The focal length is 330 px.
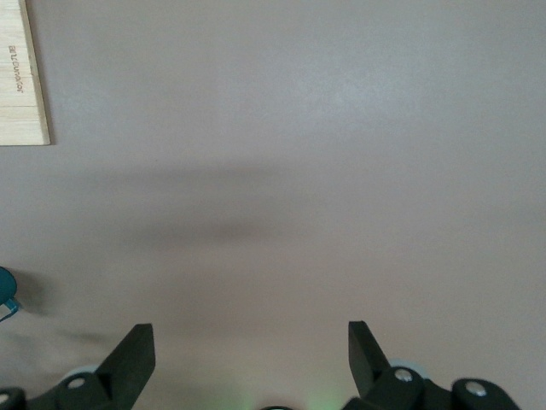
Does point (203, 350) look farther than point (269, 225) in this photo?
Yes

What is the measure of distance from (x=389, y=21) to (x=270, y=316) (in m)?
0.542

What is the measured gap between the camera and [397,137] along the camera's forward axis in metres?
0.543

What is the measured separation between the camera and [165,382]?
673 mm

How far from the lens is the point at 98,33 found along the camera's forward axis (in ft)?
1.725

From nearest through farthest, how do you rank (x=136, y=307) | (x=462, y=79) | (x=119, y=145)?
(x=462, y=79), (x=119, y=145), (x=136, y=307)

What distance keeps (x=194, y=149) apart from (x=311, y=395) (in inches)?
21.09

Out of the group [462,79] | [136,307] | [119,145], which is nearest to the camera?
[462,79]

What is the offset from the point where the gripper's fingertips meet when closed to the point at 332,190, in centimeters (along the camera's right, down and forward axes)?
(10.9, -8.8, 40.5)

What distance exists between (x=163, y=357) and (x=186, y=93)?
0.510 metres

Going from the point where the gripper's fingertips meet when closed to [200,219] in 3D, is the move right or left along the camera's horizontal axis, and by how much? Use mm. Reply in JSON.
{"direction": "left", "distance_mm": 122}

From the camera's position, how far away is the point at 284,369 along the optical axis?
0.655 meters

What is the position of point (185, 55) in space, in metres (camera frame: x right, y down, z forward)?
(-0.144, -0.243, 0.528)

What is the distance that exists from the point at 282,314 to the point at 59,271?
1.426 feet

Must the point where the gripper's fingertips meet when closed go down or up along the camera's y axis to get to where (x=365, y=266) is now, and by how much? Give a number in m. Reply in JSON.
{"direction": "down", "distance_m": 0.048}

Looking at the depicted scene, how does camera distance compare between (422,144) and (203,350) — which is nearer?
(422,144)

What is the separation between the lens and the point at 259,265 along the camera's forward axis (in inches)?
23.85

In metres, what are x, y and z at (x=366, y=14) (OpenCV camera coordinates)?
(0.140, -0.293, 0.502)

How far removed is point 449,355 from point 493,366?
0.089 meters

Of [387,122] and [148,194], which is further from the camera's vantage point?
[148,194]

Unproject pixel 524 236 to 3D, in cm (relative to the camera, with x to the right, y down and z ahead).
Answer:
(43.6, 5.2, 57.2)

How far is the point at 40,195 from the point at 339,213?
53.9 centimetres

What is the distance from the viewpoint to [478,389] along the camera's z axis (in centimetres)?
9.4

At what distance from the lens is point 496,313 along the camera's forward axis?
1.996 feet

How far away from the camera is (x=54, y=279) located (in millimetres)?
630

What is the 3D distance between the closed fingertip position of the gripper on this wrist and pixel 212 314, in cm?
50.4

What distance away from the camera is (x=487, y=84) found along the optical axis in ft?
1.698
